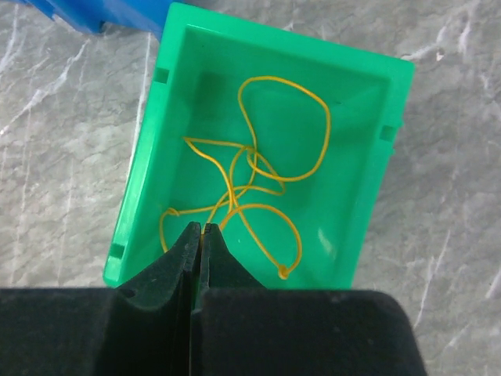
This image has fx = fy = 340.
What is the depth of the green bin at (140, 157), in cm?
16.5
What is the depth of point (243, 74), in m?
0.210
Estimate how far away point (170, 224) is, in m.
0.243
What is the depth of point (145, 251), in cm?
20.2
